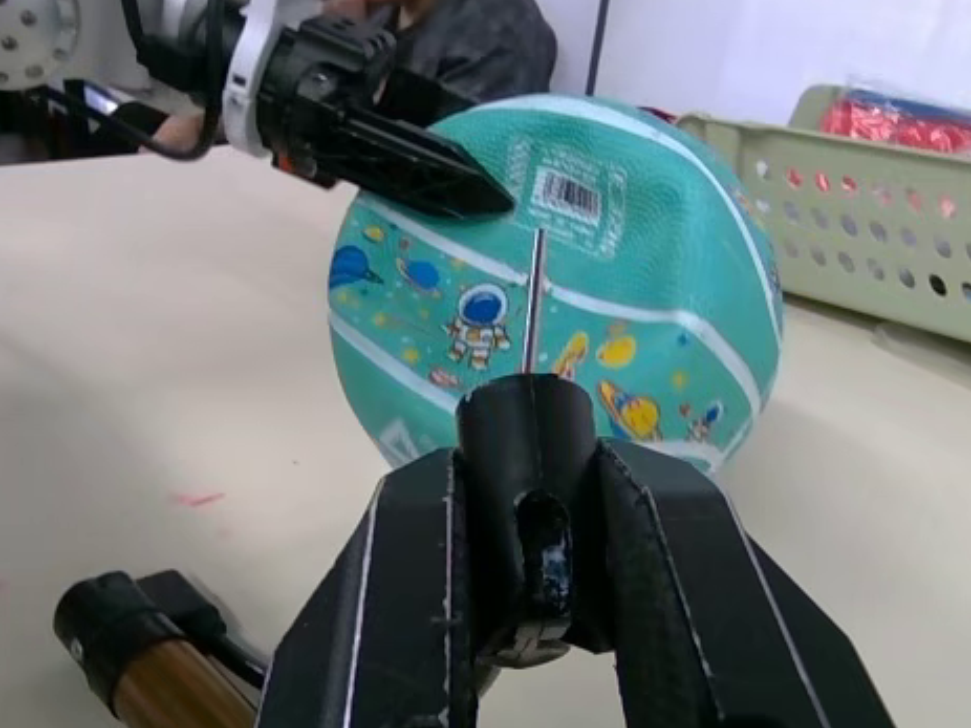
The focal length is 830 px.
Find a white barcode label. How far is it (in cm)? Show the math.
Location: (560, 194)
Opposite edges: (538, 184), (601, 207)
Apparent size = sqrt((601 - 538)**2 + (207 - 184)**2) = 67 px
Real size ~ 2.4 cm
Depth = focal length * real size / apparent size = 830 * 2.4 / 67 = 29.7 cm
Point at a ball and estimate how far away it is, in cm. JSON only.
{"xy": [659, 284], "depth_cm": 26.2}
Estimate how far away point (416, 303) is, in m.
0.307
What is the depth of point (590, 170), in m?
0.283
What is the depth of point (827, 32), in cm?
80.0
